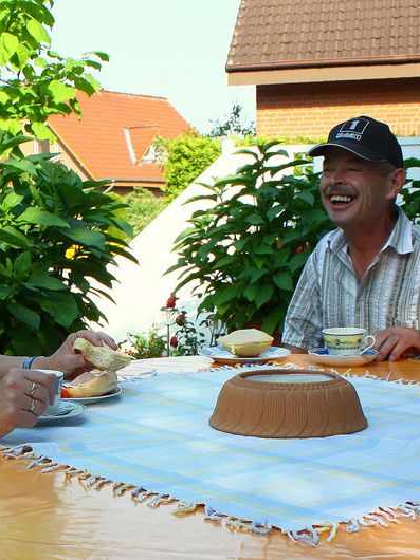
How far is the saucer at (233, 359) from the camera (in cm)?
238.7
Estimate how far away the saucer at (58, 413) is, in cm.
171.8
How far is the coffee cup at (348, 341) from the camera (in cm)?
227.0
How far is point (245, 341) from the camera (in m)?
2.37
